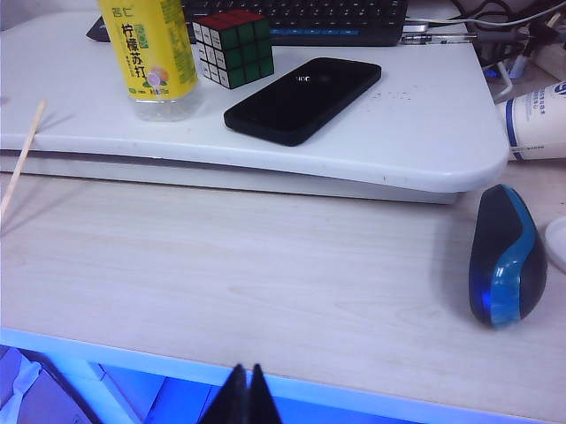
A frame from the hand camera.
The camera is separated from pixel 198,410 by 99 centimeters.
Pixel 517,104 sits 34 centimeters from the camera.
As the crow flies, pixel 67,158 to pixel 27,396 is 52 centimeters.
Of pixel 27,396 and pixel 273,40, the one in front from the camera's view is pixel 273,40.
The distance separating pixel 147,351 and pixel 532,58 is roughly 55 centimeters.
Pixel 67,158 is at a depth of 39 centimeters.
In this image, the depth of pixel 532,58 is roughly 51 centimeters.
